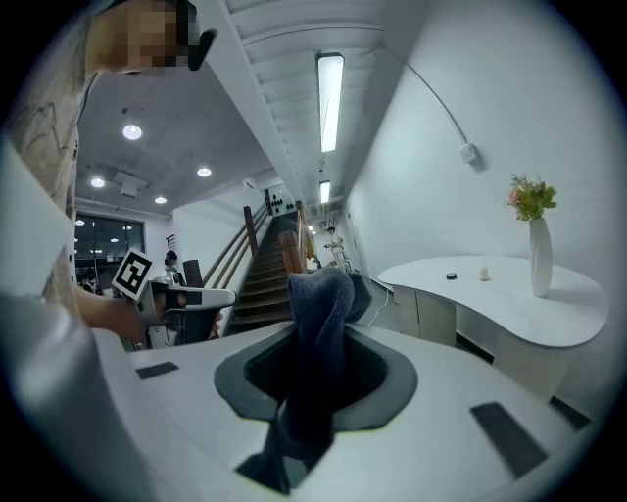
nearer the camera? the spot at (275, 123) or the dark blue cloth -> The dark blue cloth, by the look of it.
